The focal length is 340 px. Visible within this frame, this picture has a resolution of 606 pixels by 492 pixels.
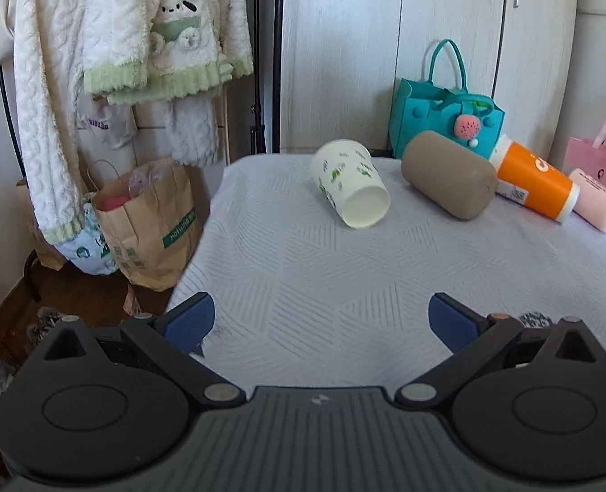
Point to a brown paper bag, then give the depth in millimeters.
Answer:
(148, 219), 859 millimeters

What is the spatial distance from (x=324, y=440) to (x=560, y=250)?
0.40m

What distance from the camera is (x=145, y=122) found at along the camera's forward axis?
1045 millimetres

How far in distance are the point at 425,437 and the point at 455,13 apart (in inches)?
42.11

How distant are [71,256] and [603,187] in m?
1.33

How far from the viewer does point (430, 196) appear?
1.208 feet

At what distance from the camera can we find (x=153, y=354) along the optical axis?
7.4cm

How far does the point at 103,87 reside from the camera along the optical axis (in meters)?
0.43

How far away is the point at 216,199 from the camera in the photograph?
35.5 cm

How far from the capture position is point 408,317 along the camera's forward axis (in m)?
0.24

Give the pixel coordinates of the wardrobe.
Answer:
[404,30]

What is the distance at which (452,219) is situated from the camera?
0.35 m

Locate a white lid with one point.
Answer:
[501, 150]

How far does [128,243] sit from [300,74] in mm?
676

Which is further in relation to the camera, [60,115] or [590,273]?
[60,115]

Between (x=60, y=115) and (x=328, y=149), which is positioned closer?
(x=328, y=149)

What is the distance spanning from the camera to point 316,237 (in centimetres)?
32.1

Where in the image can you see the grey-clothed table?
(314, 263)

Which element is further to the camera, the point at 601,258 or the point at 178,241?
the point at 178,241

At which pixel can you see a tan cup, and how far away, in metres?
(449, 174), 0.333 metres

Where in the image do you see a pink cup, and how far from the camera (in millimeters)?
(595, 198), 339 millimeters

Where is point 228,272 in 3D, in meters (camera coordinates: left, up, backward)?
(0.060, -0.022, -0.266)

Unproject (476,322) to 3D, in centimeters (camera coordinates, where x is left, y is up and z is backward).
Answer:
(-5.7, -2.6, -9.8)
